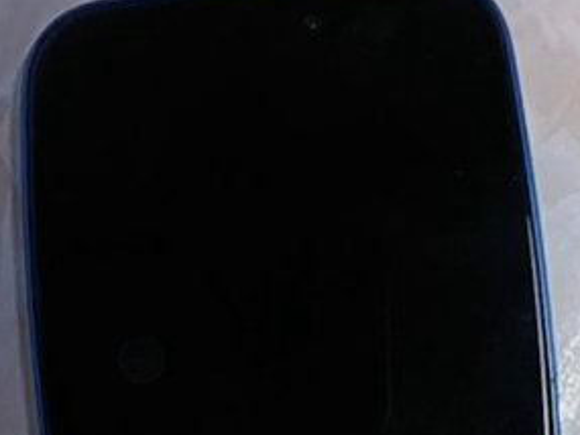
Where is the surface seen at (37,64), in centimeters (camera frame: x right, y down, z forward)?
(-3.7, -2.3, 10.0)

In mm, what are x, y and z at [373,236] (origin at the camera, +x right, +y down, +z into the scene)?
(11, 3, 96)

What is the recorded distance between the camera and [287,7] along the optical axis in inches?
3.90

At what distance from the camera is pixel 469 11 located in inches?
3.90

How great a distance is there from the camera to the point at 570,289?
103 mm

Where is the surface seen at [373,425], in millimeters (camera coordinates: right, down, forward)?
(11, 28, 93)

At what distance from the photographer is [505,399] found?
9.3 cm

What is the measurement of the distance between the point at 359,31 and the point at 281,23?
11mm

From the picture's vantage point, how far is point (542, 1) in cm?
11.0

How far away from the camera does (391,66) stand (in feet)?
0.323

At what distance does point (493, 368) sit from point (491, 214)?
2.1 cm

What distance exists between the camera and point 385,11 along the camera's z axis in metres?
0.099

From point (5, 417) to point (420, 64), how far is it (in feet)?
0.263

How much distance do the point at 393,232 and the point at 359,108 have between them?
0.018m

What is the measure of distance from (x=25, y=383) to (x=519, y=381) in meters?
0.072

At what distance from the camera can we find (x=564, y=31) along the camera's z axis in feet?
0.360

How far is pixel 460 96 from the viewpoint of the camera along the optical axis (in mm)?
98

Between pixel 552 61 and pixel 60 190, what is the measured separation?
0.256 ft
